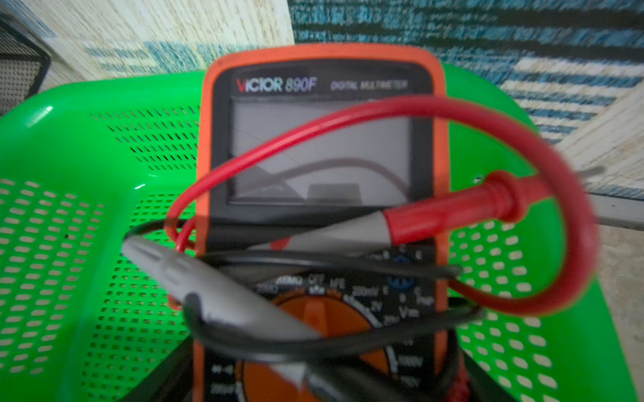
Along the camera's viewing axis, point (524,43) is 130 millimetres out.
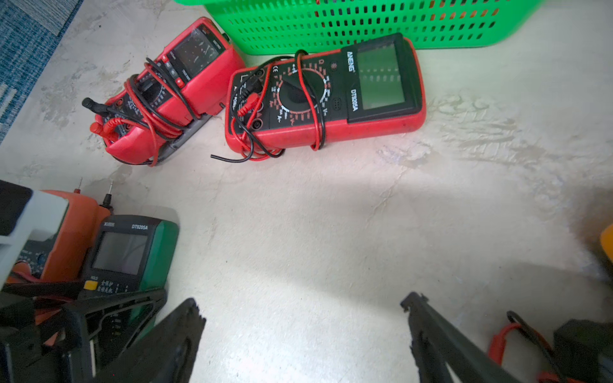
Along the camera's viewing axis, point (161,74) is 243 millimetres out.
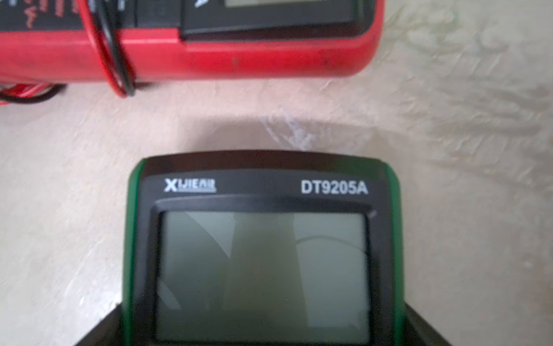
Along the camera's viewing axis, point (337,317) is 73 millimetres out.
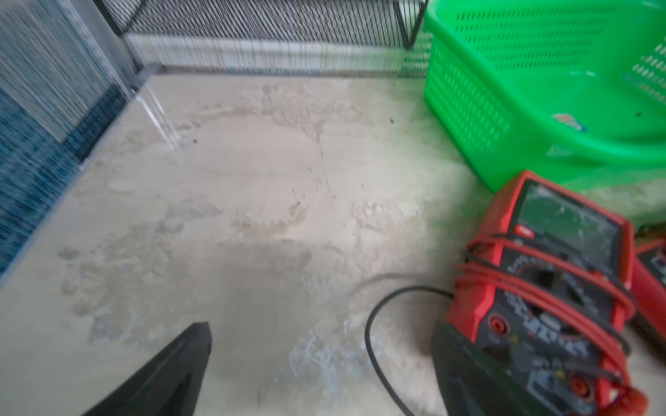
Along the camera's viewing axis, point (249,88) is 340 millimetres out.
